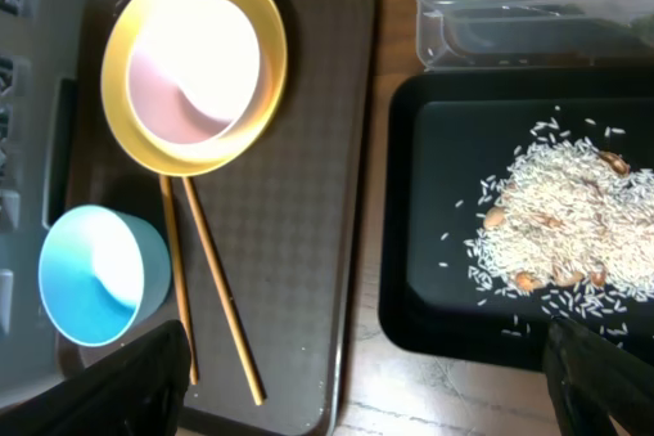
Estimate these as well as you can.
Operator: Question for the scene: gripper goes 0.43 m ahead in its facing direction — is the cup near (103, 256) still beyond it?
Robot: no
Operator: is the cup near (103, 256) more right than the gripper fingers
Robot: no
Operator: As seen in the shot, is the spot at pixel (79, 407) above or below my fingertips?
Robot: below
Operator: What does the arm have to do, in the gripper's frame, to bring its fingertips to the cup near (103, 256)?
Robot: left: 0.249 m; down: 0.143 m; forward: 0.269 m
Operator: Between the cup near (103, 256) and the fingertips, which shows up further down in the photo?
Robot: the fingertips
